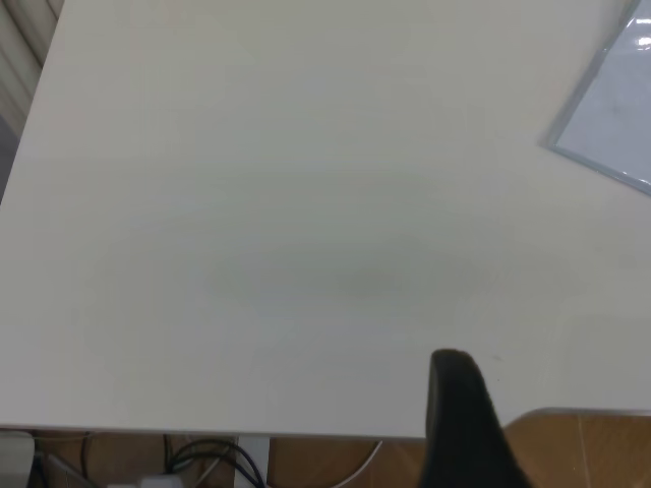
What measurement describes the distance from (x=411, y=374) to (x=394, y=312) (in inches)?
1.98

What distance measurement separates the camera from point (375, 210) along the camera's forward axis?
1.725ft

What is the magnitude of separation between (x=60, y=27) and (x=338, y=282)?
0.395 meters

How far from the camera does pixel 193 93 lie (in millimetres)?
588

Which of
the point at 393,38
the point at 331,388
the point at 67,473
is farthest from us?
the point at 67,473

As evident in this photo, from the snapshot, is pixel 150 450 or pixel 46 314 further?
pixel 150 450

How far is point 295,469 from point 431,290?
0.820 meters

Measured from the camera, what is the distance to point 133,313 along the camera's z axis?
1.619 ft

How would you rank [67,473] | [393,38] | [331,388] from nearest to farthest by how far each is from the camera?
[331,388] < [393,38] < [67,473]

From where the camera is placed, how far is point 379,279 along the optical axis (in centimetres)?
49.9

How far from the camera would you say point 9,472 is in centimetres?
113.9

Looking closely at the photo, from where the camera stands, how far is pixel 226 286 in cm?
50.1

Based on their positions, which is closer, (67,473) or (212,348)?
(212,348)

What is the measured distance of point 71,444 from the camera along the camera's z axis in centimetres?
123.5

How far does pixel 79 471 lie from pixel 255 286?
912mm

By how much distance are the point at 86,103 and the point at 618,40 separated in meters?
0.502

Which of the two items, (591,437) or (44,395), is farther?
(591,437)

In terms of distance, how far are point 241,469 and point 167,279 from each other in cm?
77.1

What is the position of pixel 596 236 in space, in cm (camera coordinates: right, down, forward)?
(21.3, -1.2, 50.8)

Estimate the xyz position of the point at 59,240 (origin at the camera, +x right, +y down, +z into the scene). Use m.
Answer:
(-0.228, -0.009, 0.525)

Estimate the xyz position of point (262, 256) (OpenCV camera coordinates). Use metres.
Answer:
(-0.057, 0.004, 0.511)

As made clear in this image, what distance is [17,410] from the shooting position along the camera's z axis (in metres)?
0.464

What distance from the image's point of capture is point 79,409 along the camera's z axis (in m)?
0.462
